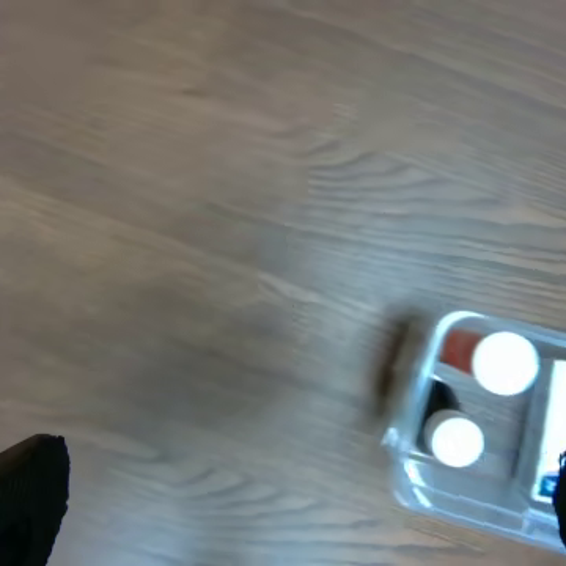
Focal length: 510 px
How far should the jaws open to grab the white cap near <505, 356>?
Answer:
I'd put it at 1.5 inches.
Estimate how far from the lens the container near <481, 494> is.
Answer:
About 16.6 inches from the camera.
Any idea how far the white cap near <505, 356> is from the container near <481, 494>?
Answer:
7.8 inches
